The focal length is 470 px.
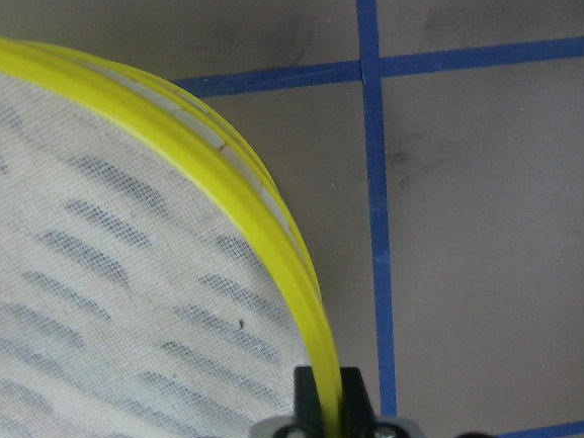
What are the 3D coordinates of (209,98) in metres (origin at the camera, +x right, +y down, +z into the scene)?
(-0.042, -0.061, 0.238)

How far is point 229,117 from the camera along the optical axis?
0.24m

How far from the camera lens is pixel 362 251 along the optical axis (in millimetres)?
265

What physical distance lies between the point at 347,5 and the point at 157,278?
0.532ft

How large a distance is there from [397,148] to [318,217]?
5.7cm

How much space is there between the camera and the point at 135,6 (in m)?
0.23

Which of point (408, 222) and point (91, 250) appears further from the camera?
point (408, 222)

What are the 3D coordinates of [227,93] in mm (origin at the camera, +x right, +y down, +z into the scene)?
(-33, -64, 238)

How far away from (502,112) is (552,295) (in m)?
0.12

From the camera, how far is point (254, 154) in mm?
235

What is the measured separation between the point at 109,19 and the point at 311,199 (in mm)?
133

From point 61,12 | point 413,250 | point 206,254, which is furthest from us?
point 413,250

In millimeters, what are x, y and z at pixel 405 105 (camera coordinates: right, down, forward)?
(60, -60, 246)

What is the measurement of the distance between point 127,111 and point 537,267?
0.25m

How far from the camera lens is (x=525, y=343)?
0.29m

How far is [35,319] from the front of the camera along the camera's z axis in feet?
0.55

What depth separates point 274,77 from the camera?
238mm

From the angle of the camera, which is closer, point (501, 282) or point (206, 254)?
point (206, 254)

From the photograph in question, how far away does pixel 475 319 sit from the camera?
0.28 metres

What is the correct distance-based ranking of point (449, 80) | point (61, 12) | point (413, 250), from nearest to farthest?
1. point (61, 12)
2. point (449, 80)
3. point (413, 250)

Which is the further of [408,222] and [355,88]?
[408,222]

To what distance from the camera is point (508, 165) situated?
0.849ft

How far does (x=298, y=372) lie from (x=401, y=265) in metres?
0.13
